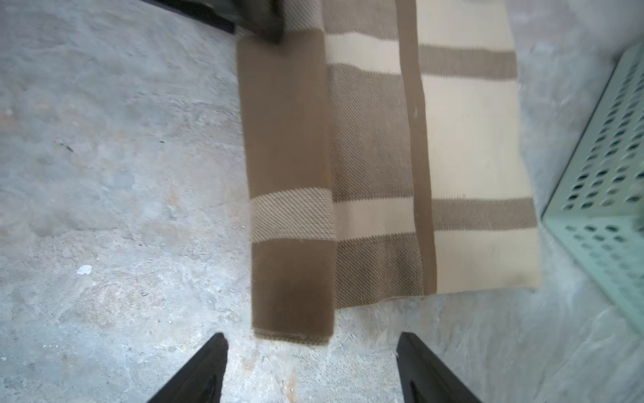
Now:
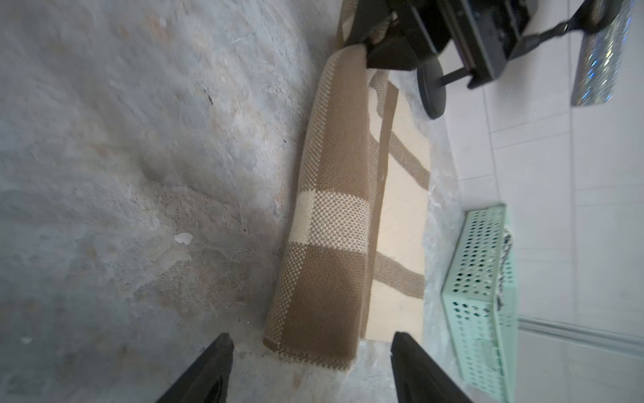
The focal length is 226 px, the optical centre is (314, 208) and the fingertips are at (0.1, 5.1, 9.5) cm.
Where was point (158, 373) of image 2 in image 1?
[96, 369]
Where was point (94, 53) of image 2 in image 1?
out of view
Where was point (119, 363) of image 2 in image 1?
[65, 366]
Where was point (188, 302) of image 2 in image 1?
[104, 316]
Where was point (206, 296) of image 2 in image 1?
[119, 309]
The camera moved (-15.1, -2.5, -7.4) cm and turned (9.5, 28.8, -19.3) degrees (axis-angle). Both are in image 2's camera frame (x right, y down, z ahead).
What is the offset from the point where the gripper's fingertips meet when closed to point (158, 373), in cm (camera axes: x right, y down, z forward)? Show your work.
Match in image 1: (96, 369)
Lens distortion: small
With the camera's turn undone = (96, 369) rotated by (-9.5, -28.8, 19.3) degrees = (-940, 540)
Disparity in x = -940 - 158 = -1098 px
Pixels from centre = -940 - 314 = -1254 px
Depth = (focal length * move right - pixels from centre * move ahead) / disparity = (226 * (-15.1) - (-1254) * (-7.4)) / (-1098) = (-3412.6 - 9279.6) / (-1098) = -12692.2 / (-1098) = 11.6 cm
Right of the camera ~ -8.0 cm
Down from the camera ~ 7.9 cm
From the fingertips = (right, down, depth) - fingertips = (-8.0, 7.9, 11.6) - (0.1, 5.1, 9.5) = (-8.1, 2.8, 2.1) cm
Between the fingers? no
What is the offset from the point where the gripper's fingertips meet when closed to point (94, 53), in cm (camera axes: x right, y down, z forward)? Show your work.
Match in image 1: out of view, so can't triangulate
Depth ~ 10.9 cm
Right of the camera ~ -10.7 cm
Down from the camera ~ -7.0 cm
From the fingertips = (right, down, depth) - fingertips = (-10.7, -7.0, 10.9) - (0.1, 5.1, 9.5) = (-10.8, -12.1, 1.4) cm
Between the fingers? no
